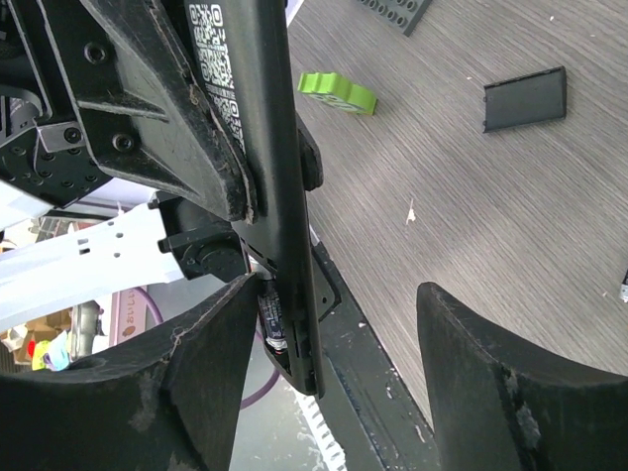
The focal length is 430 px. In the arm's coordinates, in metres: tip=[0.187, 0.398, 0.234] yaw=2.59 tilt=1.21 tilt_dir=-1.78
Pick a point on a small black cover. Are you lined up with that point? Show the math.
Small black cover: at (526, 99)
Spot straight below the gripper: (335, 287)
Offset right in the image ≈ 0.008 m
Offset up in the image ≈ 0.155 m
Image right, in the arm's axes = (cos(yaw), sin(yaw)) = (cos(2.59), sin(2.59)) = (-0.852, 0.524)
Image up, in the arm's axes = (-sin(yaw), cos(yaw)) = (-0.524, -0.852)
Move = offset right · image right + offset up · image up = 0.008 · (-0.852, 0.524) + 0.155 · (-0.524, -0.852) = (-0.088, -0.128) m
Target = tip + move = (0.187, 0.398) + (-0.088, -0.128) = (0.099, 0.270) m
Distance to move = √((-0.088)² + (-0.128)²) = 0.155 m
Lined up (within 0.02 m)? 0.155 ≥ 0.02, so no
